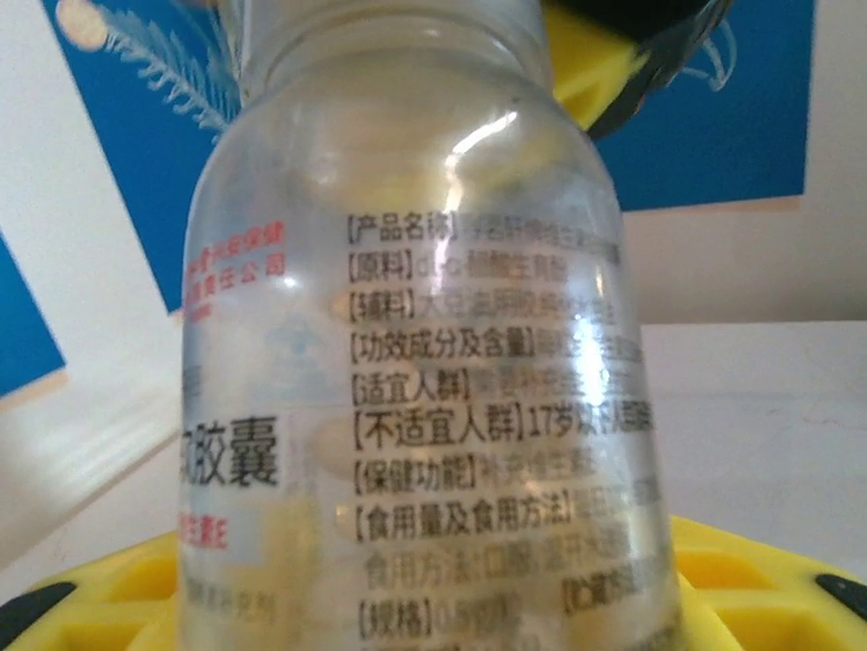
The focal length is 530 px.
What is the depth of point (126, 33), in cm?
58.3
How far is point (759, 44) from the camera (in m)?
0.534
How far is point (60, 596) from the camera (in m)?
0.061
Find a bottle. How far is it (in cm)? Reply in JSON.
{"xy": [420, 457], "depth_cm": 4.7}
